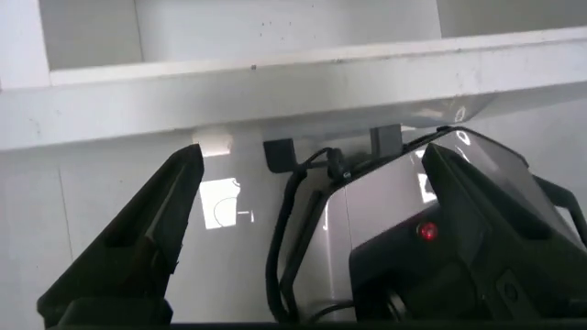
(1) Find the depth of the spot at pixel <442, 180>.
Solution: 10.8 centimetres
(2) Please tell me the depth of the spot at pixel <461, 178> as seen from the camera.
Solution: 9.8 centimetres
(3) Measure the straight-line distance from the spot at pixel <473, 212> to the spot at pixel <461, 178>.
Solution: 1.3 centimetres
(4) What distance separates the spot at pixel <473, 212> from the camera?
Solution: 9.0 centimetres
